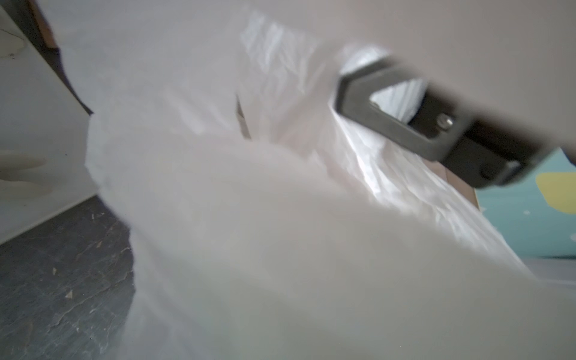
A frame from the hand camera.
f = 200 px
Estimate the distance from the camera to the point at 399,323. A rough figure will do.
0.18 m.
the point at 413,139 or the point at 56,255 nearer to camera
The point at 413,139.
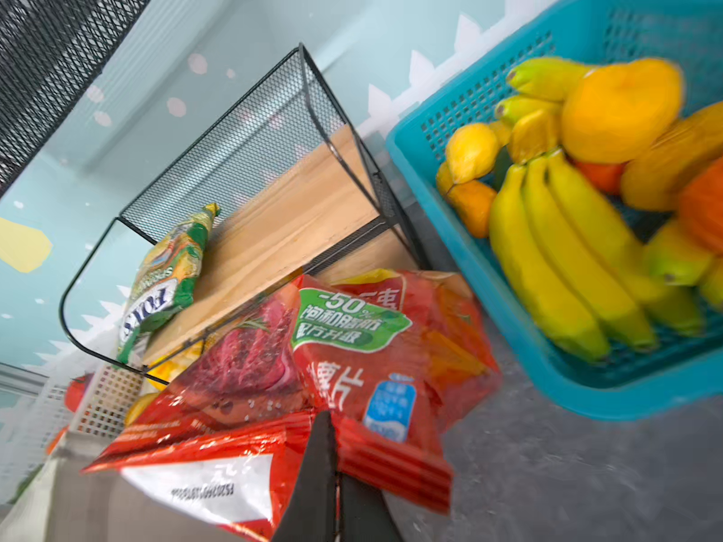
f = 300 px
Estimate the distance from the camera to the point at 150,342. A rough figure will do.
0.31 m.
the point at 388,217 or the point at 23,269 nearer to camera
The point at 388,217.
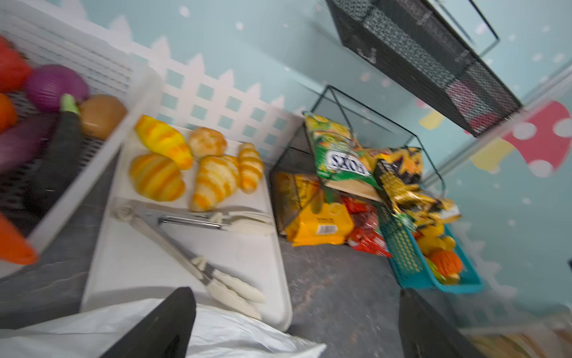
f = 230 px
Estimate the distance from the camera to the point at 170,45. A rough figure will do.
0.41 m.
the point at 108,288 or the point at 321,13 nearer to camera
The point at 108,288.
